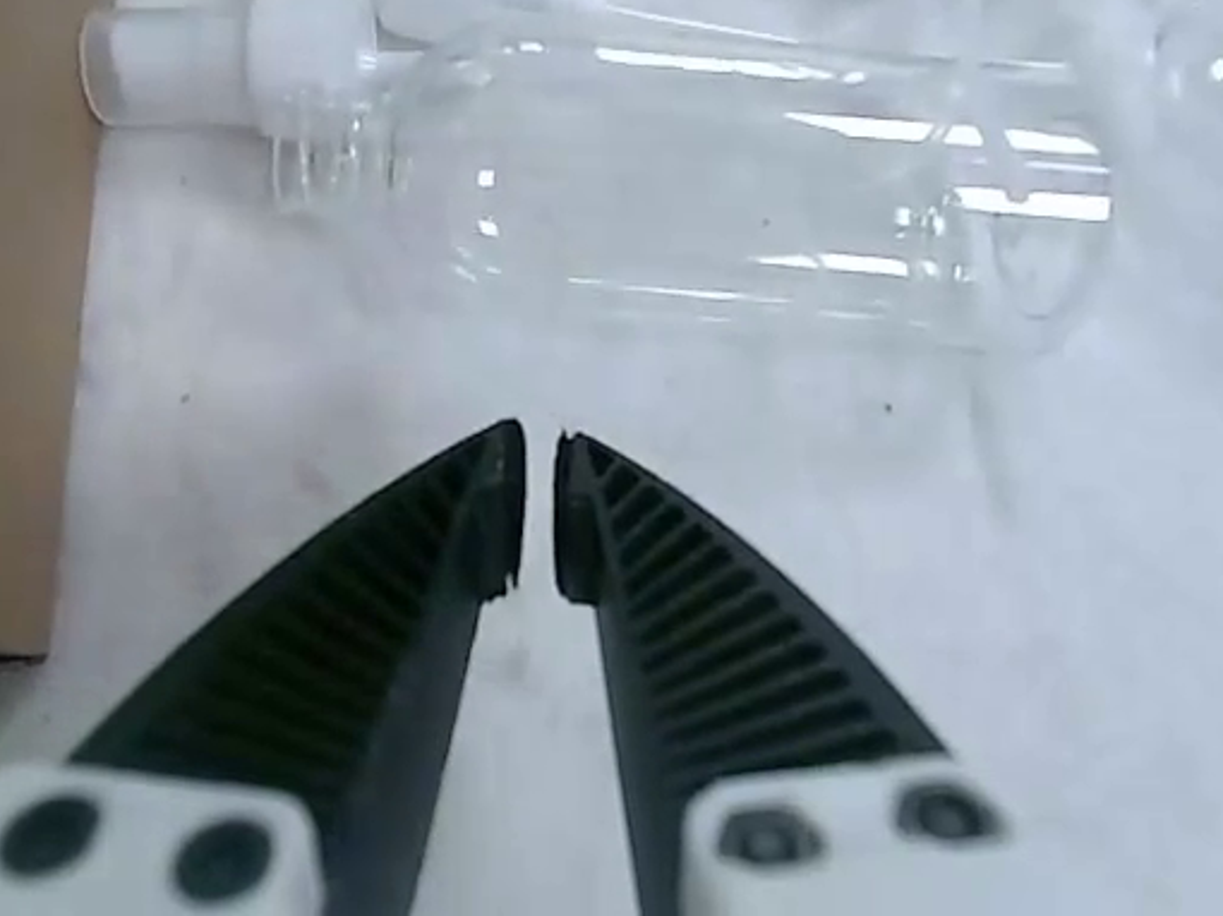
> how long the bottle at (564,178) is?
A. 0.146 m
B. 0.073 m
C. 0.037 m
A. 0.146 m
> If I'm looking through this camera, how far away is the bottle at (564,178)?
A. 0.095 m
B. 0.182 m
B. 0.182 m
